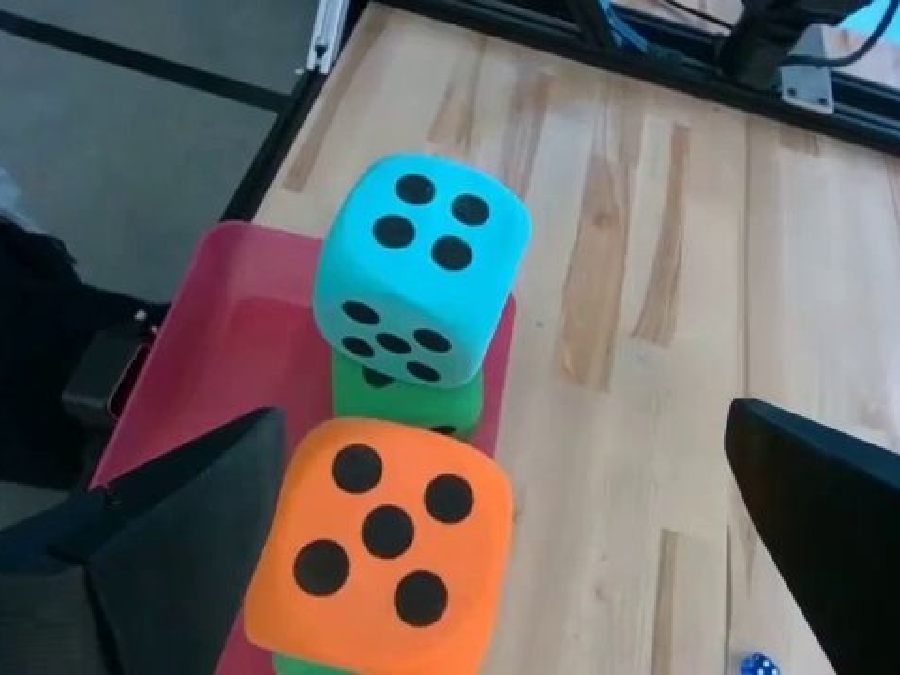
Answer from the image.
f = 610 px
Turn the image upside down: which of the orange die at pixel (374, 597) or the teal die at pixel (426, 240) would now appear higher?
the orange die
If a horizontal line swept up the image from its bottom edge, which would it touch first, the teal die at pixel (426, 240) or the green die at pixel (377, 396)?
the green die
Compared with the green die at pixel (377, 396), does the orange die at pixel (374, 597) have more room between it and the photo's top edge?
yes
